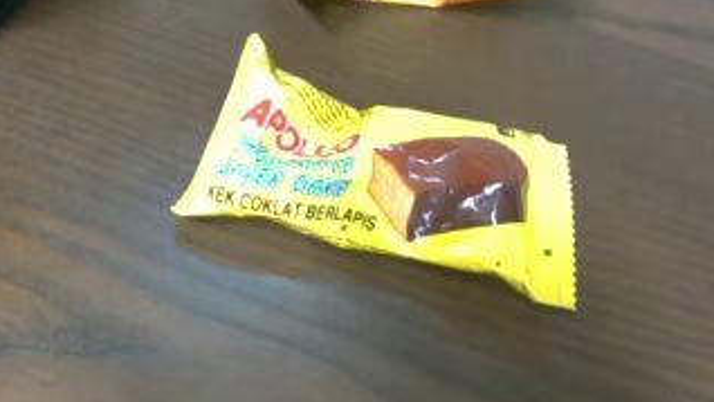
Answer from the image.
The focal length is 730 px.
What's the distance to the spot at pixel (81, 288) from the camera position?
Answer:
183 mm
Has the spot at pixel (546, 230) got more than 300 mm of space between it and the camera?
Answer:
no
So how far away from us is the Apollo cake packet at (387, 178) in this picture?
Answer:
199 mm
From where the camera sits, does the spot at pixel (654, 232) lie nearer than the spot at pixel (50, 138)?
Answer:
no
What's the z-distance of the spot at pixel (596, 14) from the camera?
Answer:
303 mm
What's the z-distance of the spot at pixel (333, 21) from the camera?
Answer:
261 mm
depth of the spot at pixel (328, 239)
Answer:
204 mm
